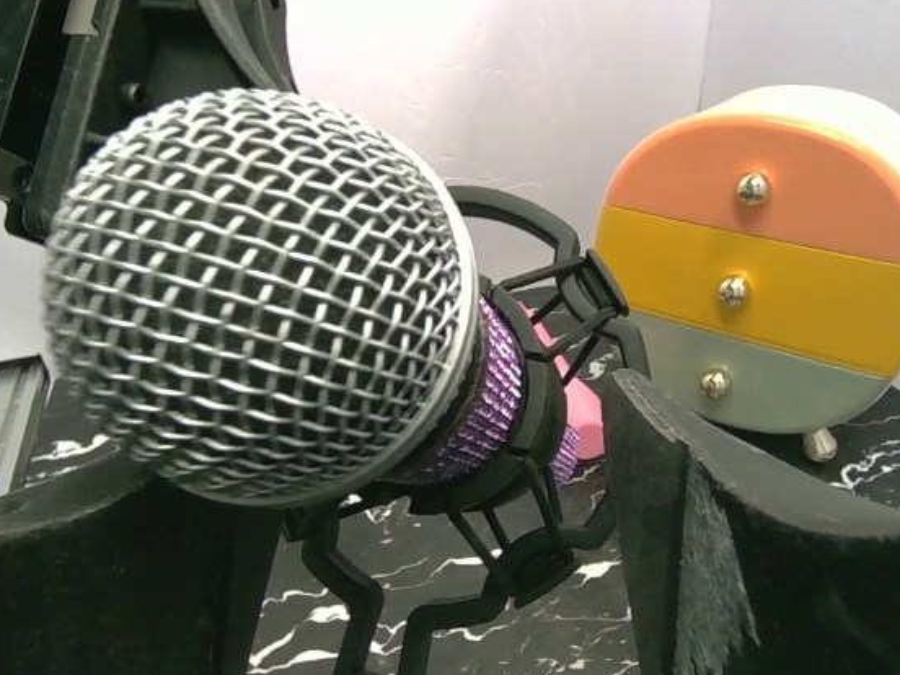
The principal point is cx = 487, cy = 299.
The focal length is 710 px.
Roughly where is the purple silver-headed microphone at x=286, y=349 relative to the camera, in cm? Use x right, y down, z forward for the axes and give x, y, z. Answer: -2.1, 0.5, 7.2
